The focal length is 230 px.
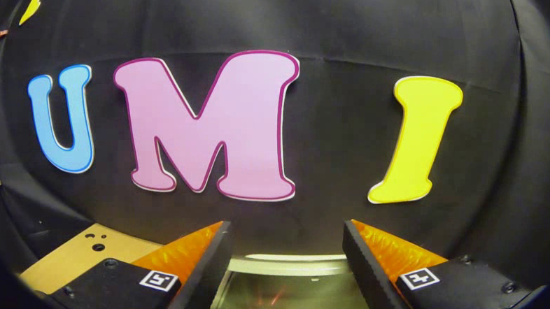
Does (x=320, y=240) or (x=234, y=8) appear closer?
(x=234, y=8)

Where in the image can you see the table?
[77, 255]

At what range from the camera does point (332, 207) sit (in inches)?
16.75

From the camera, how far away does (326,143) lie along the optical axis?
36.9 centimetres

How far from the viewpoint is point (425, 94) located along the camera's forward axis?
12.27 inches

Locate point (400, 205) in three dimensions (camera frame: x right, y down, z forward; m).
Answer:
(0.265, 0.133, 0.416)

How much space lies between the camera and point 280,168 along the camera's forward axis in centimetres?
39.1

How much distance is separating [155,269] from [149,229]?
575 millimetres

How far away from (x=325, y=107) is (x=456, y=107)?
0.266 m

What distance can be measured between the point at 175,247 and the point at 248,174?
0.962 ft

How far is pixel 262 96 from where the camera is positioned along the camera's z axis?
0.341 m

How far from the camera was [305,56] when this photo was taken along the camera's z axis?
314 mm

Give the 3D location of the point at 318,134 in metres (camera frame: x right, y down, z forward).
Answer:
(0.071, -0.037, 0.363)

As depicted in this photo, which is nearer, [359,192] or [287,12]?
[287,12]

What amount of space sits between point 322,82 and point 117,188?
1.776 ft

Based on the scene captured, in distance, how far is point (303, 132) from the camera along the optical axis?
36.3cm

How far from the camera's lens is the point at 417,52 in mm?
290

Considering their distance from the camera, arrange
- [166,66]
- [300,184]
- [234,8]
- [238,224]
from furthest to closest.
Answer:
1. [238,224]
2. [300,184]
3. [166,66]
4. [234,8]
